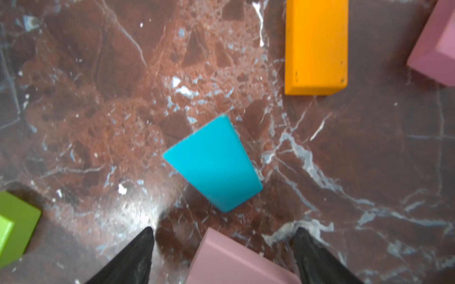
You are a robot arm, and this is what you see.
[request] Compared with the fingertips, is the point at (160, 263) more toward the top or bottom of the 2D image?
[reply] bottom
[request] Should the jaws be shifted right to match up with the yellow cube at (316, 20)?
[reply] yep
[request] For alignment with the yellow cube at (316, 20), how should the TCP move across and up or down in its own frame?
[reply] right: 5 cm and up: 10 cm
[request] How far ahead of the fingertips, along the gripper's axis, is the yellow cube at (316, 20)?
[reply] 4 cm
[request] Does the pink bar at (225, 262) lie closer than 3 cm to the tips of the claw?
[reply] yep
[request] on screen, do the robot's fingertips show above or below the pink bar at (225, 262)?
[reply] above
